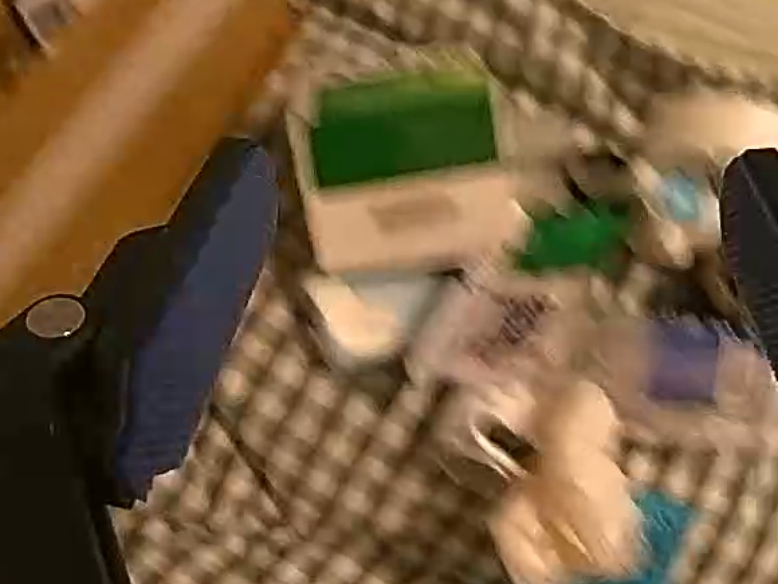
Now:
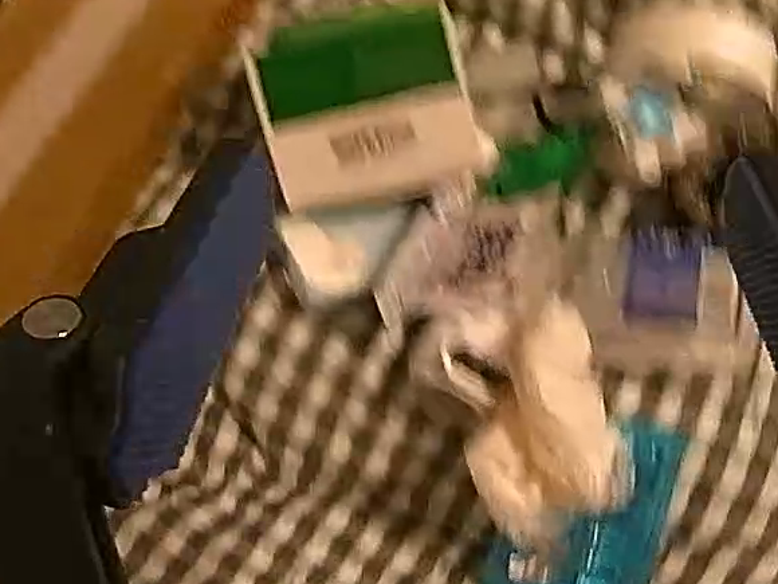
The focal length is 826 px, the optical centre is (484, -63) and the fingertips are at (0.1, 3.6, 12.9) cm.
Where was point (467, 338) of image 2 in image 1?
[496, 414]
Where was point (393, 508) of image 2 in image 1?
[403, 558]
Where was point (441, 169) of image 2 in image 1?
[476, 242]
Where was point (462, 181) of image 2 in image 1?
[494, 254]
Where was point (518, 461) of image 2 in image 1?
[539, 528]
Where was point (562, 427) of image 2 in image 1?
[585, 498]
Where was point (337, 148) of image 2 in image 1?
[376, 218]
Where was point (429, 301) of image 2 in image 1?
[458, 370]
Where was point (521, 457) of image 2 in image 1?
[543, 525]
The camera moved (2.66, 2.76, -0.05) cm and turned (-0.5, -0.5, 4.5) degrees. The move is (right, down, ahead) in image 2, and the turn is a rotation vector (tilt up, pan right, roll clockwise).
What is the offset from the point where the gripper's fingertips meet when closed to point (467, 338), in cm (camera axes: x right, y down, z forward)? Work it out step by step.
Match in image 1: (496, 414)
Lens distortion: too large to triangulate
Estimated depth ≈ 30.1 cm
Right of the camera ≈ -0.7 cm
Down from the camera ≈ 16.0 cm
Offset = (right, down, depth) − fingertips = (-0.7, 16.0, 30.1) − (0.1, 3.6, 12.9) = (-0.8, 12.4, 17.2) cm
Is that point where the fingertips would close? no
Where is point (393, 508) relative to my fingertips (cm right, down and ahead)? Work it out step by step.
Match in image 1: (403, 558)
Lens distortion: too large to triangulate
Estimated depth ≈ 27.8 cm
Right of the camera ≈ -3.7 cm
Down from the camera ≈ 23.4 cm
Offset = (right, down, depth) − fingertips = (-3.7, 23.4, 27.8) − (0.1, 3.6, 12.9) = (-3.8, 19.8, 14.9) cm
Is that point where the fingertips would close? no
